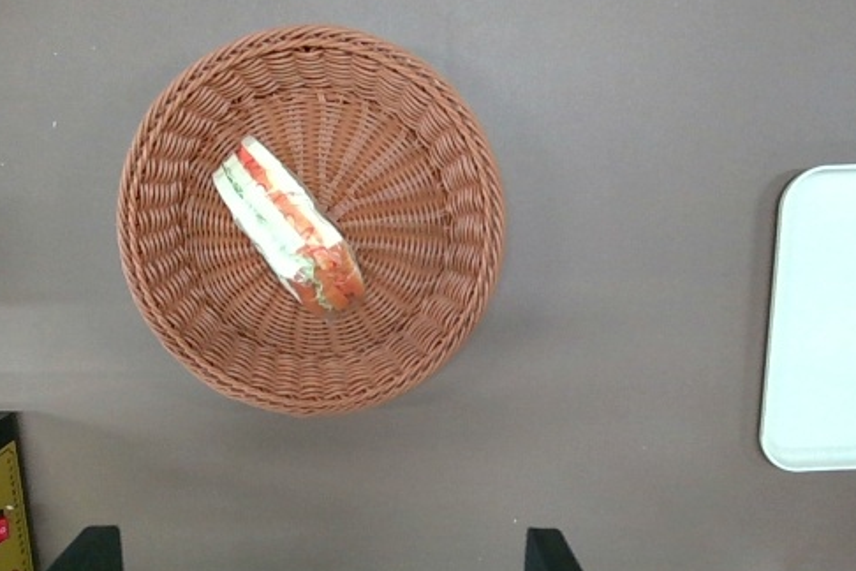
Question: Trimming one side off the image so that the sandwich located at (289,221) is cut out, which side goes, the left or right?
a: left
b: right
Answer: a

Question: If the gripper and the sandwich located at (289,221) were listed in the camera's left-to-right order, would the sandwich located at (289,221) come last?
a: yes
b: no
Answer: b

